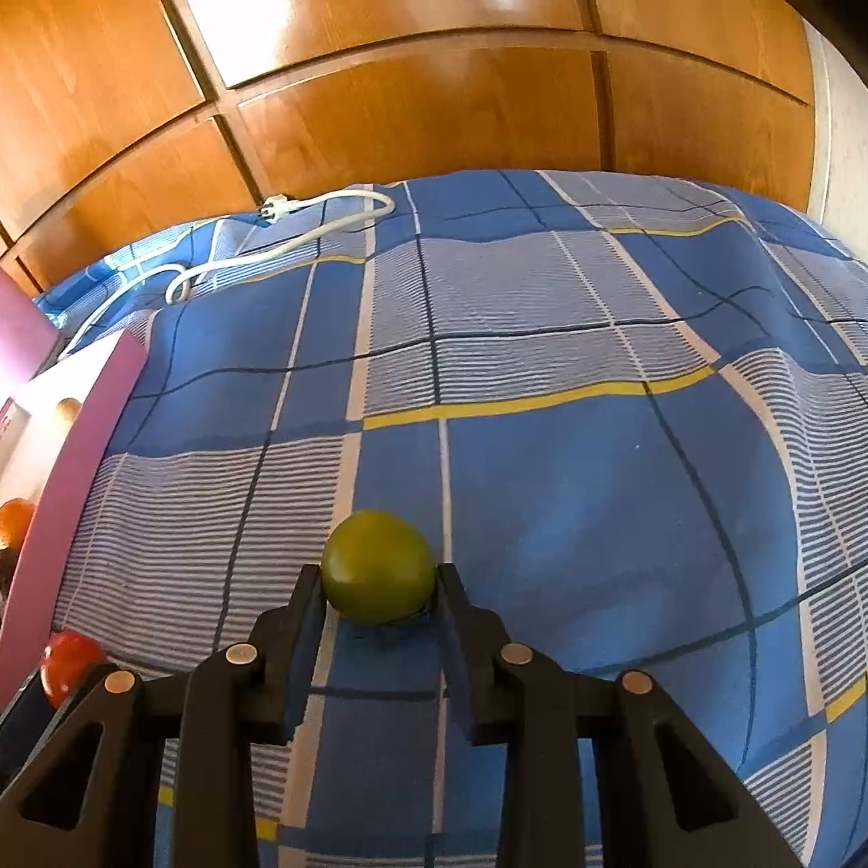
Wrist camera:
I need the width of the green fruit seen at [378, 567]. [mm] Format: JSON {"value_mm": 32}
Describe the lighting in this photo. Bright, with glare on the wooden panels.
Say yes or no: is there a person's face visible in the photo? No, there isn't.
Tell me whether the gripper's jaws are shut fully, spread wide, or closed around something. The gripper is closed around a round green object.
